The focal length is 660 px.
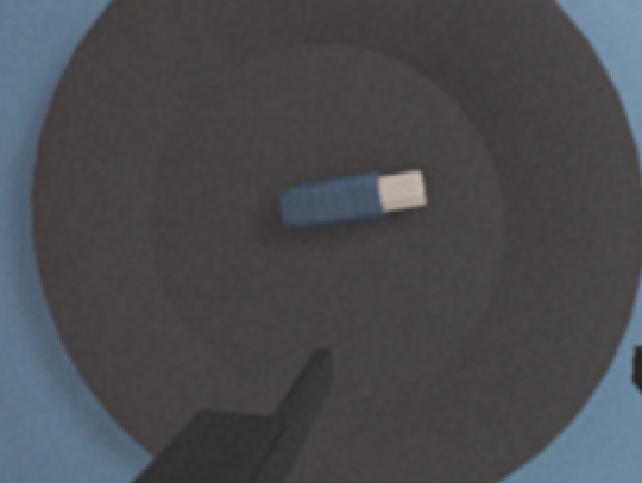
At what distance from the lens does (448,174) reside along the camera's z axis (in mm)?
237

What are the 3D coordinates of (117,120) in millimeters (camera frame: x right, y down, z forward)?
(-82, -46, 251)

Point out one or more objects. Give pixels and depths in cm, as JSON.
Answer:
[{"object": "plug", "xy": [350, 198], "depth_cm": 23.3}, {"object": "plate", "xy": [395, 296], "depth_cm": 24.8}]

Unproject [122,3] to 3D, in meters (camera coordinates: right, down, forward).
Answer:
(-0.081, -0.090, 0.240)

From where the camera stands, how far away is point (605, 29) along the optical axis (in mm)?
222

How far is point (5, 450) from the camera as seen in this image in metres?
0.30

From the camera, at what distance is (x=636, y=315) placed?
9.29 inches

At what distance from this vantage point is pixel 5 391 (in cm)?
29.5

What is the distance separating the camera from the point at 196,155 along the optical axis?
0.833ft

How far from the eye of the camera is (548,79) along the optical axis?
0.22 meters

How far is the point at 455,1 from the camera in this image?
220mm
